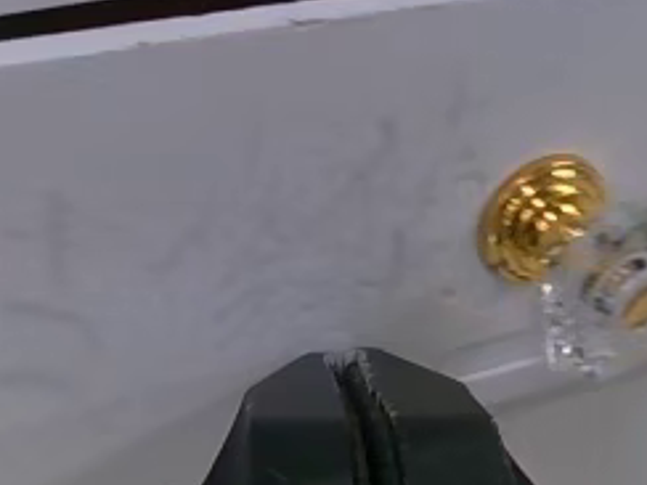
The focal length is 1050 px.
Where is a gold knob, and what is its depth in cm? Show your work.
Location: (547, 215)
Edge pixels: (489, 265), (587, 161)
Size in pixels = sqrt((587 - 489)**2 + (265 - 161)**2) = 143 px
True size ~ 1.3 cm
Distance from the camera = focal length * true size / size in pixels = 1050 * 1.3 / 143 = 9.5 cm
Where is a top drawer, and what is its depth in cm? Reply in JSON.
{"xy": [189, 231], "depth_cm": 8.5}
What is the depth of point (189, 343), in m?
0.092
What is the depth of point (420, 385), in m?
0.087
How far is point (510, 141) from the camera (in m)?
0.092
